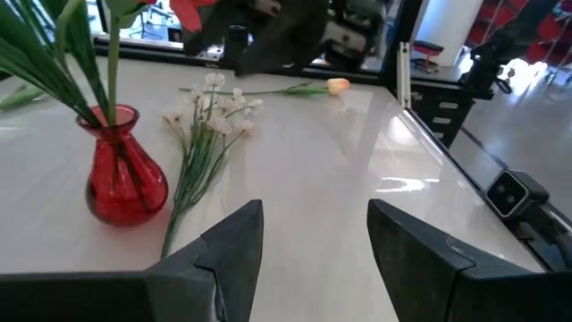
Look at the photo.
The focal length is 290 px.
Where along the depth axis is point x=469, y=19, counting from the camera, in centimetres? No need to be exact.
Roughly 423 cm.

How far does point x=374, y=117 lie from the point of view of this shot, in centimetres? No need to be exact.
Roughly 55 cm.

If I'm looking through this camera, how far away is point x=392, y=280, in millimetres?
Roughly 86 mm.

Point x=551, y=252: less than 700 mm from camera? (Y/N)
Y.

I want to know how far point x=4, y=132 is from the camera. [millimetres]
Roughly 359 mm.

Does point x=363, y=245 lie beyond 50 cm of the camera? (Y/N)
N.

